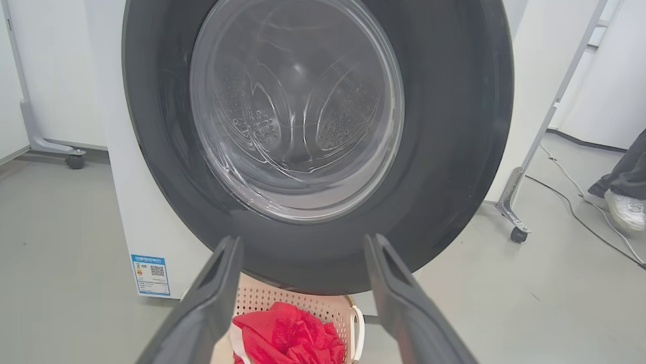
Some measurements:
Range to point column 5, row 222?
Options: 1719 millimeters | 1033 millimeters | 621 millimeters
621 millimeters
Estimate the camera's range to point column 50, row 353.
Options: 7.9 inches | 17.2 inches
17.2 inches
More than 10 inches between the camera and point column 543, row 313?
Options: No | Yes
Yes
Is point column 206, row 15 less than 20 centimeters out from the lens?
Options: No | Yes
No
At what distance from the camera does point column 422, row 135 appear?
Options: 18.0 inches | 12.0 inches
12.0 inches
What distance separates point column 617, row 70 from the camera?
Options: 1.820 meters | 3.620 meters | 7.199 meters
1.820 meters
